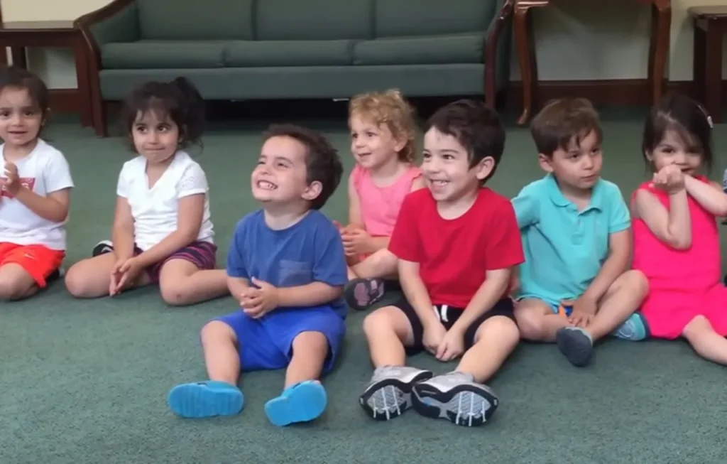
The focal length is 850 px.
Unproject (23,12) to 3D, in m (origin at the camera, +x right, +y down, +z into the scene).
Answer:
(-2.01, -1.30, 5.01)

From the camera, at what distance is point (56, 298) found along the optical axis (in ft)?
6.96

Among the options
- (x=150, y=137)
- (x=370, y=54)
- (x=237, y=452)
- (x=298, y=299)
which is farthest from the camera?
(x=370, y=54)

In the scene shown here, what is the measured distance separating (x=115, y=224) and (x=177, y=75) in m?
2.16

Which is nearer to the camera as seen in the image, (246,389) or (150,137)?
(246,389)

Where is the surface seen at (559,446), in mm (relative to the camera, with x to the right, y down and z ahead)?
(307, 335, 1324)

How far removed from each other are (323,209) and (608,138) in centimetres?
169

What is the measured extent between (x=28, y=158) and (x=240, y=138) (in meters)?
2.04

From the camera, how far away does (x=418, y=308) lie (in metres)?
1.68

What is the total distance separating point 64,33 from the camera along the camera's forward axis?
4.36 metres

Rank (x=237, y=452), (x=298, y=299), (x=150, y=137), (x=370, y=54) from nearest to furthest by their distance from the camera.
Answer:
(x=237, y=452) < (x=298, y=299) < (x=150, y=137) < (x=370, y=54)

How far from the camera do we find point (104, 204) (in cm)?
299

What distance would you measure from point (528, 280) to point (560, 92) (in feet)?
10.7

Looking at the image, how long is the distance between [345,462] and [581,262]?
2.42ft

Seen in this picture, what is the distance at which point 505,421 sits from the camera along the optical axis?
1.41 meters

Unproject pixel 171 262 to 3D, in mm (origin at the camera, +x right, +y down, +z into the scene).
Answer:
(-473, 75, 2086)

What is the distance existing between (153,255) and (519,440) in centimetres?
110

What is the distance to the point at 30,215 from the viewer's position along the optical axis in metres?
2.20

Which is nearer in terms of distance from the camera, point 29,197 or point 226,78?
point 29,197

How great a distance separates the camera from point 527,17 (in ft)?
14.4

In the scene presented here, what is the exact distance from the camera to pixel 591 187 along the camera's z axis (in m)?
1.78

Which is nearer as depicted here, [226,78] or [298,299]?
[298,299]

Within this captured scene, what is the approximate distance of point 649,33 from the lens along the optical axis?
474 cm
